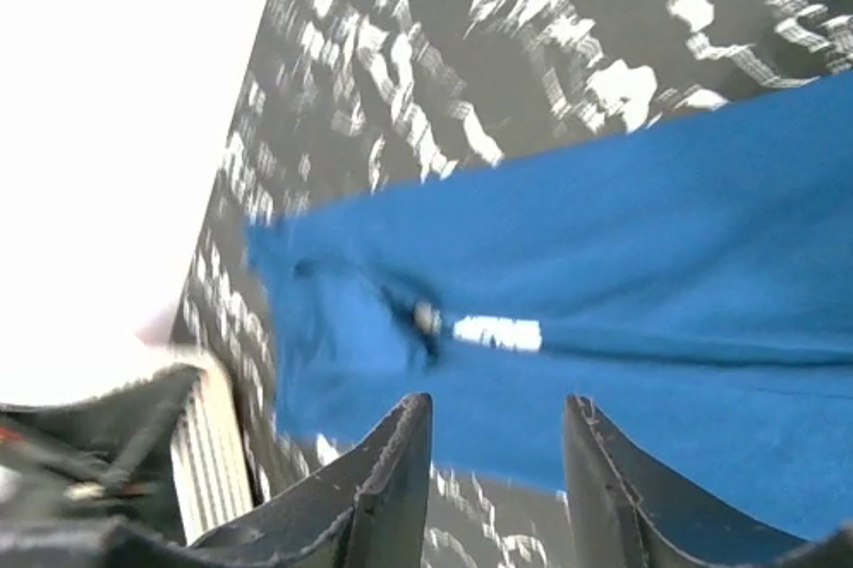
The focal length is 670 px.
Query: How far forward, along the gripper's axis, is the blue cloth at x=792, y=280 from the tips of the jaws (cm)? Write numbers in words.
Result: thirteen centimetres
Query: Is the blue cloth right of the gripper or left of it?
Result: right
